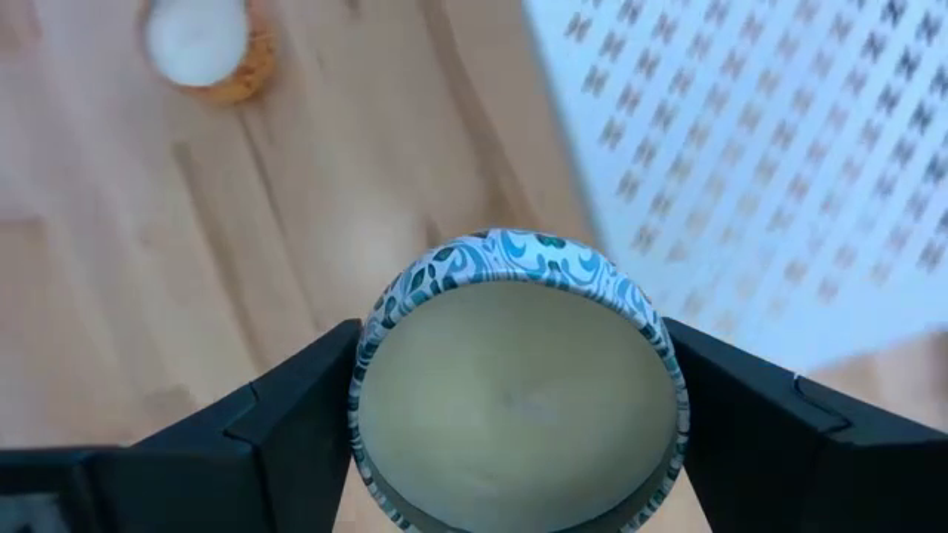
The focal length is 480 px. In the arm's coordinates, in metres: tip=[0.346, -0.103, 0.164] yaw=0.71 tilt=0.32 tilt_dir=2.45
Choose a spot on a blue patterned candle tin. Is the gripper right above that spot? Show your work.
Blue patterned candle tin: pixel (516, 381)
Spot straight below the gripper: (518, 345)
Offset right in the image ≈ -0.002 m
Offset up in the image ≈ 0.001 m
Image right, in the arm's axes = (cos(yaw), sin(yaw)) = (cos(0.71), sin(0.71)) = (0.758, 0.652)
Image up, in the arm's axes = (-sin(yaw), cos(yaw)) = (-0.652, 0.758)
Move = offset right × image right + offset up × image up = -0.002 × (0.758, 0.652) + 0.001 × (-0.652, 0.758) = (-0.002, -0.001) m
Target = tip + move = (0.346, -0.103) + (-0.002, -0.001) = (0.344, -0.104) m
Distance to move = √((-0.002)² + (-0.001)²) = 0.002 m
Lined up (within 0.02 m)? 0.002 < 0.02, so yes
